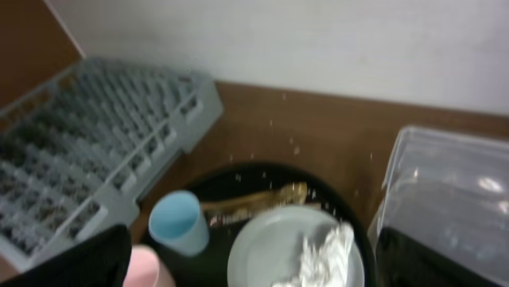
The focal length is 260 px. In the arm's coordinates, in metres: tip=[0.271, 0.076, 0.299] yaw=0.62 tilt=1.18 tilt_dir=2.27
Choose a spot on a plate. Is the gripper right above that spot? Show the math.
Plate: at (264, 260)
Where the gripper would land: below the image
Offset right in the image ≈ -0.037 m
Offset up in the image ≈ 0.091 m
Image right, in the arm's axes = (cos(yaw), sin(yaw)) = (cos(0.62), sin(0.62)) = (0.814, 0.581)
Image up, in the arm's axes = (-sin(yaw), cos(yaw)) = (-0.581, 0.814)
Move = offset right × image right + offset up × image up = -0.037 × (0.814, 0.581) + 0.091 × (-0.581, 0.814) = (-0.083, 0.053) m
Goal = tip + move = (0.271, 0.076) + (-0.083, 0.053) = (0.188, 0.129) m
Distance to move = √((-0.083)² + 0.053²) = 0.098 m
Lined up (within 0.02 m)? 0.098 ≥ 0.02, so no
